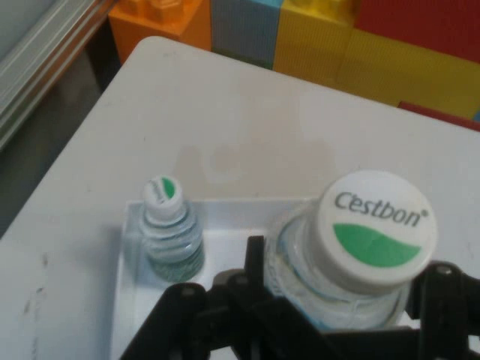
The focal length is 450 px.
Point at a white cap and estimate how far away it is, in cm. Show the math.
Pixel: (162, 191)
Opposite edges: (160, 175), (166, 222)
Size in pixels = sqrt((166 - 160)**2 + (222 - 175)**2) = 47 px
True size ~ 4.0 cm
Depth = focal length * true size / size in pixels = 450 * 4.0 / 47 = 38.3 cm
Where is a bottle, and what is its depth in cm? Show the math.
Pixel: (170, 229)
Opposite edges: (142, 239), (197, 219)
Size in pixels = sqrt((197 - 142)**2 + (239 - 219)**2) = 59 px
True size ~ 5.3 cm
Depth = focal length * true size / size in pixels = 450 * 5.3 / 59 = 40.4 cm
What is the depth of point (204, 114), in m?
0.651
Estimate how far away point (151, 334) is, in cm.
11.0
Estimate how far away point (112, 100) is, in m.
0.655
